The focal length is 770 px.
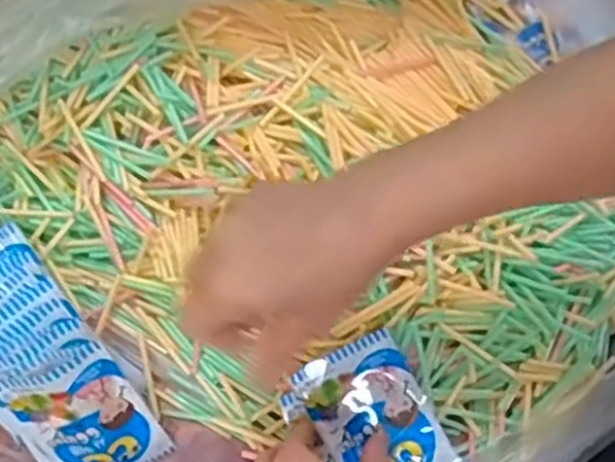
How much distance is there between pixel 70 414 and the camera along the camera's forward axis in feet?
1.39

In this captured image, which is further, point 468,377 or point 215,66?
point 215,66

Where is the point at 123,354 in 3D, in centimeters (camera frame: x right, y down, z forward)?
(-12.0, 8.1, 50.0)

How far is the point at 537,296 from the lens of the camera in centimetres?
46.9

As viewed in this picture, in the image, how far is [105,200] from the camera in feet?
1.70

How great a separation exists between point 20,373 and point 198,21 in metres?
0.27

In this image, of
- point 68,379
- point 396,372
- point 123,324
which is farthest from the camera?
point 123,324

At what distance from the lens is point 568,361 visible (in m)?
0.47

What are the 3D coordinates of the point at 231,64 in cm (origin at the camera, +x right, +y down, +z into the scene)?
(-5.1, -11.1, 53.0)

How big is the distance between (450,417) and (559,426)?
6.6 centimetres

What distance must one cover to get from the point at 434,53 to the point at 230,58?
14.2 centimetres

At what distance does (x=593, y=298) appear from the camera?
0.46m

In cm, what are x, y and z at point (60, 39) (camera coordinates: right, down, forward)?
(-14.9, -11.5, 48.2)

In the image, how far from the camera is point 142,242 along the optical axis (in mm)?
508

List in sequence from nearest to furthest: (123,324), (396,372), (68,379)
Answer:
(68,379) → (396,372) → (123,324)

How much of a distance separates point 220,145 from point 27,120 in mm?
146

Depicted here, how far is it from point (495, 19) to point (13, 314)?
0.40m

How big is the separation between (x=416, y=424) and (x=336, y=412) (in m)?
0.05

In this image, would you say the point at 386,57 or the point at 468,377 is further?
the point at 386,57

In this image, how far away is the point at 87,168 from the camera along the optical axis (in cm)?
52.4

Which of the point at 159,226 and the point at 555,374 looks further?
the point at 159,226

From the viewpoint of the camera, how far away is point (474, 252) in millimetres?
466

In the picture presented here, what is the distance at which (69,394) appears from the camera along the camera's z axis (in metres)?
0.41
